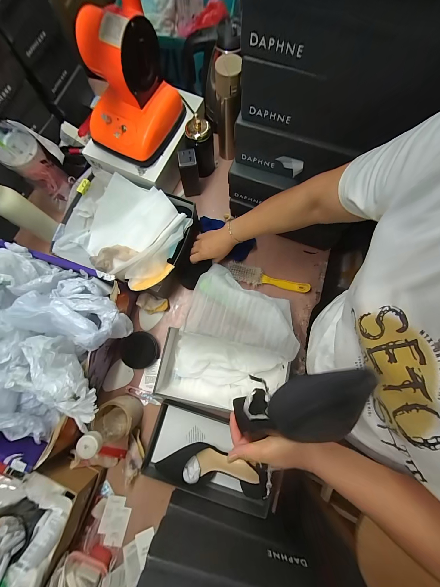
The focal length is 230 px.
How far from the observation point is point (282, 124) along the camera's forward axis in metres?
0.40

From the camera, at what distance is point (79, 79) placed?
0.70 metres

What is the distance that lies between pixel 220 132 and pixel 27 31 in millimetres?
507

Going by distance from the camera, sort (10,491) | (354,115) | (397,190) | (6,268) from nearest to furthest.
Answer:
1. (397,190)
2. (354,115)
3. (6,268)
4. (10,491)

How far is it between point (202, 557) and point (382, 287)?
0.52 metres

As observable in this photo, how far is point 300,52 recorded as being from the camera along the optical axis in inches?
12.01

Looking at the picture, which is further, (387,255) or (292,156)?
(292,156)

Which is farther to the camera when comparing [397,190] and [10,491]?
[10,491]

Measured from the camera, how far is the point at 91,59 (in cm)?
48.2

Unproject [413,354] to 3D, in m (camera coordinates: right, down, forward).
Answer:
(0.188, 0.060, 0.222)

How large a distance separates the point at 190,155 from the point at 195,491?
2.609 ft

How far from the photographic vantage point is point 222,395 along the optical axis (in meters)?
0.57

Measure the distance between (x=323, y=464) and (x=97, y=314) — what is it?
17.86 inches

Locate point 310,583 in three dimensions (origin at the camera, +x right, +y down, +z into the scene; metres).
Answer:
(0.153, 0.494, 0.388)

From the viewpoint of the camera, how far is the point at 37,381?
0.43 meters

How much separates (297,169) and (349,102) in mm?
120

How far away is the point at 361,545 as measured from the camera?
0.62 meters

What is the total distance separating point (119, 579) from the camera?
1.610 ft

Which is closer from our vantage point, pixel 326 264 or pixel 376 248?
pixel 376 248

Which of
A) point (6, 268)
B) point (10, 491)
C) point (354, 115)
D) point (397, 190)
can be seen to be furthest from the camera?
point (10, 491)

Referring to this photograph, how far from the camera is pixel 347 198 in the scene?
0.30m

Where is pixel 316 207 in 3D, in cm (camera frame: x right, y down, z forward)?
(16.7, -14.8, 39.5)

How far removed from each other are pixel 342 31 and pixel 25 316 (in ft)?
2.06
